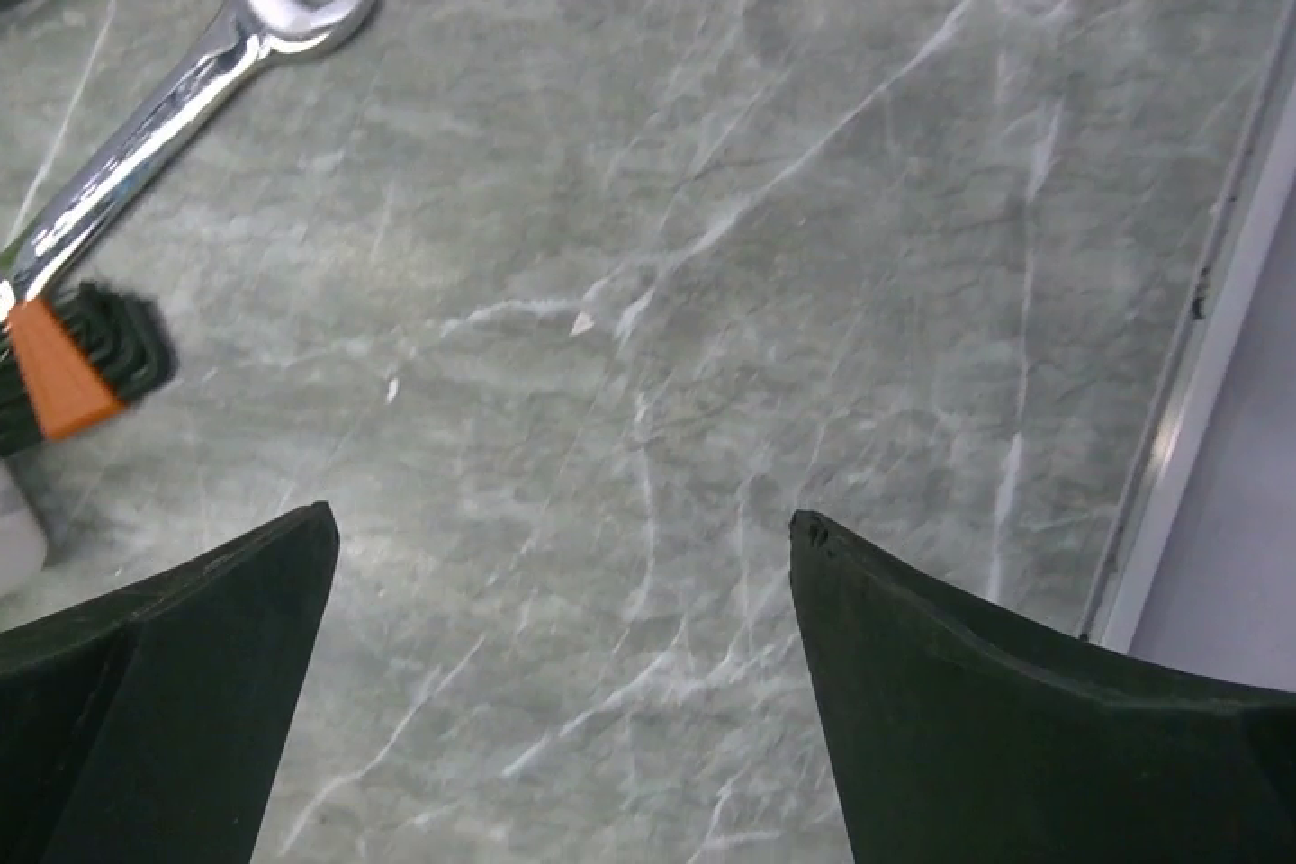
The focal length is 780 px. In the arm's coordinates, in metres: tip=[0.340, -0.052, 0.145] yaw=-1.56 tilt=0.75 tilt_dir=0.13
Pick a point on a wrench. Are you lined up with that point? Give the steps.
Wrench: pixel (152, 146)
Spot straight below the gripper: (611, 433)
Gap right in the picture ≈ -0.168 m
Gap up in the picture ≈ 0.104 m
Picture right, in the arm's axes = (cos(yaw), sin(yaw)) = (cos(-1.56), sin(-1.56)) = (0.011, -1.000)
Picture up, in the arm's axes = (-sin(yaw), cos(yaw)) = (1.000, 0.011)
Move = gap right × picture right + gap up × picture up = -0.168 × (0.011, -1.000) + 0.104 × (1.000, 0.011) = (0.102, 0.169) m
Target = tip + move = (0.340, -0.052) + (0.102, 0.169) = (0.442, 0.117) m
Distance to move = √(0.102² + 0.169²) = 0.197 m
Lined up (within 0.02 m)? 0.197 ≥ 0.02, so no
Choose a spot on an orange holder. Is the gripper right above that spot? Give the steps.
Orange holder: pixel (51, 369)
Spot straight below the gripper: (611, 433)
Gap right in the picture ≈ -0.208 m
Gap up in the picture ≈ 0.022 m
Picture right, in the arm's axes = (cos(yaw), sin(yaw)) = (cos(-1.56), sin(-1.56)) = (0.011, -1.000)
Picture up, in the arm's axes = (-sin(yaw), cos(yaw)) = (1.000, 0.011)
Move = gap right × picture right + gap up × picture up = -0.208 × (0.011, -1.000) + 0.022 × (1.000, 0.011) = (0.020, 0.208) m
Target = tip + move = (0.340, -0.052) + (0.020, 0.208) = (0.360, 0.156) m
Distance to move = √(0.020² + 0.208²) = 0.209 m
Lined up (within 0.02 m)? 0.209 ≥ 0.02, so no
